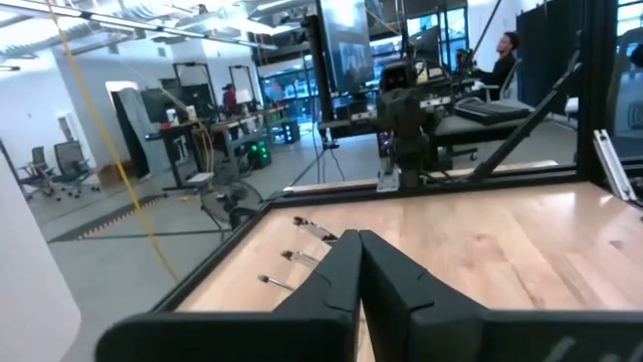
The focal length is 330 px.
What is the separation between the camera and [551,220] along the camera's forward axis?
0.53m

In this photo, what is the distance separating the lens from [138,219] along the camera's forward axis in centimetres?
372.9

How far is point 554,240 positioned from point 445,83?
11.57 inches

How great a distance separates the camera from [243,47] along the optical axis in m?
5.03

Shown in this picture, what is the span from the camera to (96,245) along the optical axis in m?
3.15

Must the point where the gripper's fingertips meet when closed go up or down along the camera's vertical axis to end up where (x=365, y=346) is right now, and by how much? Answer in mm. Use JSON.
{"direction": "down", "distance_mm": 158}

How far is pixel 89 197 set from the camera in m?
4.89

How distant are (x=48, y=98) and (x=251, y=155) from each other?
303.1cm

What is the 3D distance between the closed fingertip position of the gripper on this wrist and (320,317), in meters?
0.07

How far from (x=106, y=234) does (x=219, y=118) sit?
77.34 inches

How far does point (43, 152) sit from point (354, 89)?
211.68 inches

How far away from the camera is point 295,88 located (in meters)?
4.89

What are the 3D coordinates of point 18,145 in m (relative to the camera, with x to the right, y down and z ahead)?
(-4.320, -0.551, 4.555)

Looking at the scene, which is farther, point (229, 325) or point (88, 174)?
point (88, 174)

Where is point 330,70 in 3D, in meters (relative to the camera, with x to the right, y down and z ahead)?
(0.022, -0.414, 1.189)

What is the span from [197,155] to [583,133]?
4.13m

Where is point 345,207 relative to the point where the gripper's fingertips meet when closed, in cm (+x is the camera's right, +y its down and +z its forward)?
(3.9, 3.5, 65.2)

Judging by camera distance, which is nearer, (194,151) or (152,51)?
(194,151)

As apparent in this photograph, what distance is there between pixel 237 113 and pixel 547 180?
4454 millimetres

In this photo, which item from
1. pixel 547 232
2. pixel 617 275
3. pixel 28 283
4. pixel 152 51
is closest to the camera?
pixel 28 283

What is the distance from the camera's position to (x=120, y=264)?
8.702 ft

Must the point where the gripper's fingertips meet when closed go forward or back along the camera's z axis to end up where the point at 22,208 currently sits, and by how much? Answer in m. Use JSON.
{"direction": "forward", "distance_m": 0.062}

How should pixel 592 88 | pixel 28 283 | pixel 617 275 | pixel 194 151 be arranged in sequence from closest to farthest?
pixel 28 283 → pixel 617 275 → pixel 592 88 → pixel 194 151

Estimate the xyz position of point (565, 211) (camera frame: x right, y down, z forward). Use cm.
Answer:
(41.5, 4.7, 55.5)

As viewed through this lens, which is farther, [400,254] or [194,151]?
[194,151]

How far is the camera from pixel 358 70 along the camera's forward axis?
4.506 ft

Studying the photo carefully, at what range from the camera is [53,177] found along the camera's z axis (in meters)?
4.75
